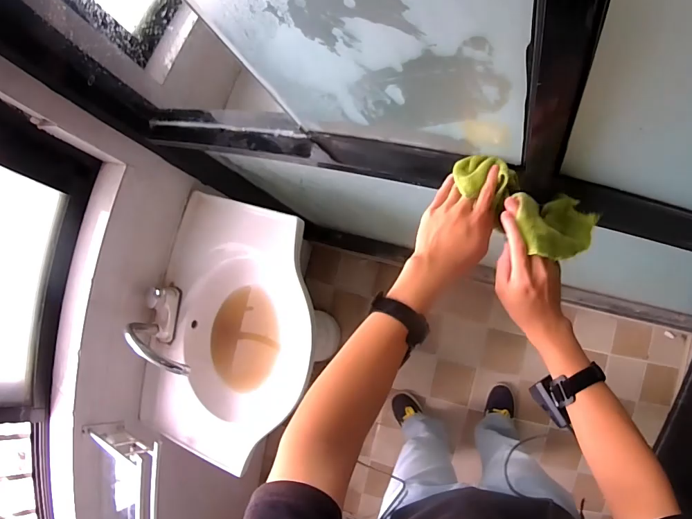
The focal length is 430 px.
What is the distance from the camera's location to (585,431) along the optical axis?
15.35 inches

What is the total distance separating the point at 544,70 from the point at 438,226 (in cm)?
24.7

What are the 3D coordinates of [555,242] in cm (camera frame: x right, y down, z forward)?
(23.5, -2.1, 43.8)

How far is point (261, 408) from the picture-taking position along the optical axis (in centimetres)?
95.7

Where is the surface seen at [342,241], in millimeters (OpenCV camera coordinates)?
(-12, -67, 1573)

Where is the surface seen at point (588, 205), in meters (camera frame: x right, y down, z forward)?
(0.316, -0.075, 0.492)

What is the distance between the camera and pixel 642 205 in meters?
0.454

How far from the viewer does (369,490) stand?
144.9 cm

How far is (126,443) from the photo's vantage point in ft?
2.846

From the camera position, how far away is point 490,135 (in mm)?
480

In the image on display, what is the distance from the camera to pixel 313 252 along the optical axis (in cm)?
167.8

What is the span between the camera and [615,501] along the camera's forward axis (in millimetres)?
320

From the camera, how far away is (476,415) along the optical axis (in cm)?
134.5
